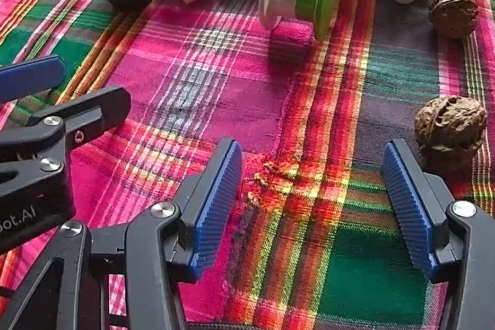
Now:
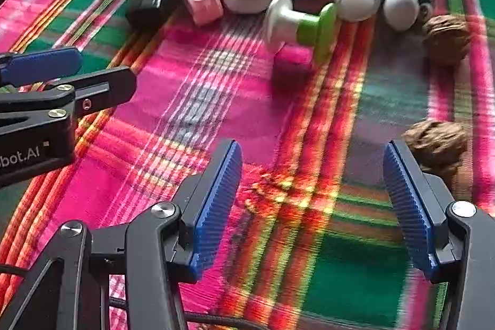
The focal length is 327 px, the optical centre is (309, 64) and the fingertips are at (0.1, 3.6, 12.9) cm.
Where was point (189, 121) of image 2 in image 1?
[180, 106]
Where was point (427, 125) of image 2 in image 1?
[445, 102]
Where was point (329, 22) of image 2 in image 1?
out of view
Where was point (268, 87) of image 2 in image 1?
[265, 66]
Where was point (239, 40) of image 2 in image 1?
[231, 17]
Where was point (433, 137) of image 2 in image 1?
[454, 114]
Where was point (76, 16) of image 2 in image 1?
[56, 2]
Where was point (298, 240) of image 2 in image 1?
[310, 234]
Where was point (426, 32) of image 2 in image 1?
[433, 4]
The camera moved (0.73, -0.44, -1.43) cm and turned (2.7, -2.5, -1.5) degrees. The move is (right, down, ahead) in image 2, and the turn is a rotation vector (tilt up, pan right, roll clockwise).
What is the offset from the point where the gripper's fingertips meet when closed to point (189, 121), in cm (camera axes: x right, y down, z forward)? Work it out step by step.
Same point in image 1: (180, 106)
Lens distortion: small
With the camera's turn undone = (180, 106) rotated by (-2.7, 2.5, 1.5) degrees = (194, 118)
Parallax in x = 194 - 189 = 5 px, too small to triangulate
Estimated depth ≈ 15.7 cm
Right of the camera ≈ -6.1 cm
Down from the camera ≈ 2.9 cm
From the fingertips = (right, down, depth) - fingertips = (-6.1, 2.9, 15.7) - (0.1, 3.6, 12.9) = (-6.2, -0.7, 2.8) cm
Between the fingers? no
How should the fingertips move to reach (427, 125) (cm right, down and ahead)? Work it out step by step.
Same point in image 1: (445, 102)
Lens distortion: small
With the camera's turn undone = (445, 102) rotated by (-2.7, 2.5, 1.5) degrees = (462, 122)
Parallax in x = 462 - 427 = 35 px
Pixels from centre = 462 - 309 = 153 px
Depth = (focal length · move right - pixels from centre · move ahead) / parallax = (327 · 0.73 - 153 · (-1.43)) / 35 = (238.71 - (-218.79)) / 35 = 457.5 / 35 = 13.1 cm
Right of the camera ≈ 5.0 cm
Down from the camera ≈ 2.6 cm
From the fingertips = (right, down, depth) - fingertips = (5.0, 2.6, 13.1) - (0.1, 3.6, 12.9) = (4.9, -1.0, 0.2) cm
Between the fingers? maybe
